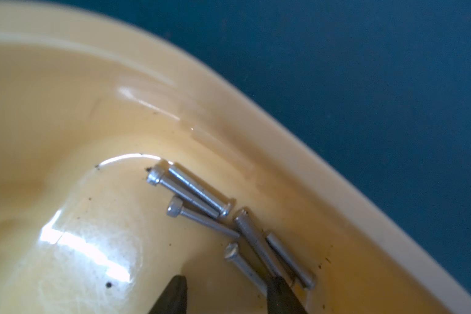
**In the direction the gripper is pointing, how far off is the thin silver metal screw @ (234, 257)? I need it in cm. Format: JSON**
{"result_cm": 1.1}

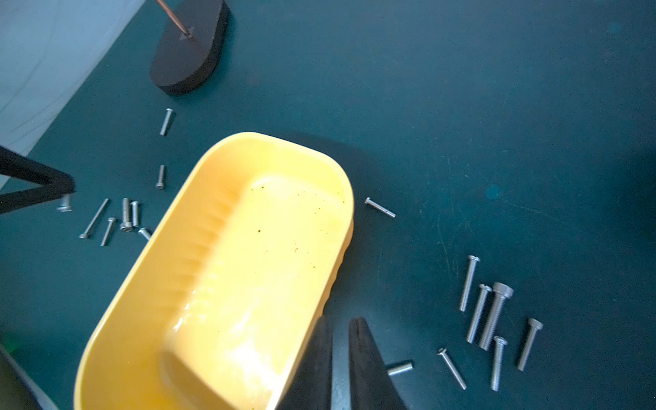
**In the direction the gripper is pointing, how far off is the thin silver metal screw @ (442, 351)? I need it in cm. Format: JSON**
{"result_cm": 5.3}

